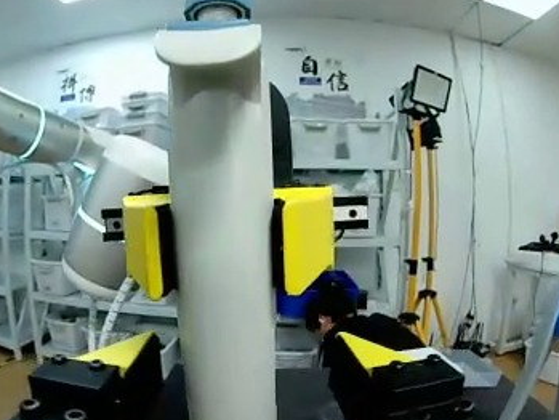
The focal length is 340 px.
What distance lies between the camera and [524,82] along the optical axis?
2.413m

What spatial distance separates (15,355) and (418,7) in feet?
13.232

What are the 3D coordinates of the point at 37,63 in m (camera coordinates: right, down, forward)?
(-2.216, -1.401, 2.340)

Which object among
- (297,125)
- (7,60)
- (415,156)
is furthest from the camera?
(7,60)

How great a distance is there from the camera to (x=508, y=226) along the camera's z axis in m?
2.366

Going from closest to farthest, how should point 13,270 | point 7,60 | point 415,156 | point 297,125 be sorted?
point 415,156, point 297,125, point 13,270, point 7,60

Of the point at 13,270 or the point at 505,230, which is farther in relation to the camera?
the point at 505,230

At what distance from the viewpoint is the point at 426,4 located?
6.689ft

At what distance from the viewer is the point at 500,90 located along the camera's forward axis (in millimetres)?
2405

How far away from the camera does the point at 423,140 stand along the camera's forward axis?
76.03 inches

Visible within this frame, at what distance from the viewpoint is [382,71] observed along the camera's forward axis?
2.374m

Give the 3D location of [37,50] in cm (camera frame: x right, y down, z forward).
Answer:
(-225.3, -155.1, 233.9)

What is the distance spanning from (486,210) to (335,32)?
183.7cm

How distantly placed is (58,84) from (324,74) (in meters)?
2.243

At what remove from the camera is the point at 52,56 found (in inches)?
92.29

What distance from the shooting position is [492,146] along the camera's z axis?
2.384 m

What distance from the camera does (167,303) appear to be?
182.0 centimetres

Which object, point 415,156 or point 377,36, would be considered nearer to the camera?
point 415,156

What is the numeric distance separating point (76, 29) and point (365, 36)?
2400mm

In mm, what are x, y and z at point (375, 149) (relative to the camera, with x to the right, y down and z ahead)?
(538, -334, 1815)

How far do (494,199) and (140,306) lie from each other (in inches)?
106.83

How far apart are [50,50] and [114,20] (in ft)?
2.652

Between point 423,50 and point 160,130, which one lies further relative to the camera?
point 423,50
